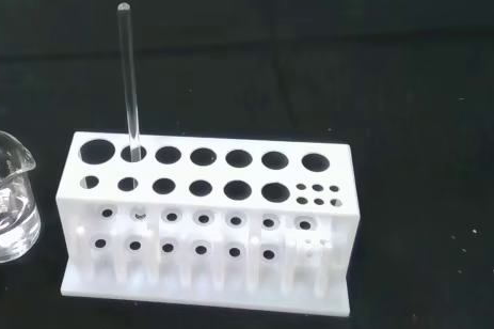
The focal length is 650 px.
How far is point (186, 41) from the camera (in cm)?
77.7
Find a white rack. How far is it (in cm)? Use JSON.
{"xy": [206, 226], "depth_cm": 50.9}
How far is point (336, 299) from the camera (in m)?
0.516
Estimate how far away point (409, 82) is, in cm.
70.7
